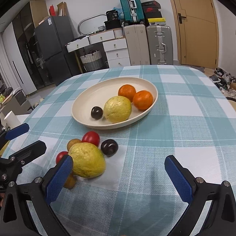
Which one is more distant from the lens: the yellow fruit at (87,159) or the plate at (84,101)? plate
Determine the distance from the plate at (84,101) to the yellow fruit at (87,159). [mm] 199
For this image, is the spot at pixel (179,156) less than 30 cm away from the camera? yes
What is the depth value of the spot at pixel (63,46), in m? 1.475
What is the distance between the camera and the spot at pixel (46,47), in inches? 56.7
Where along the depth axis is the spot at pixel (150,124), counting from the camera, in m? 0.194
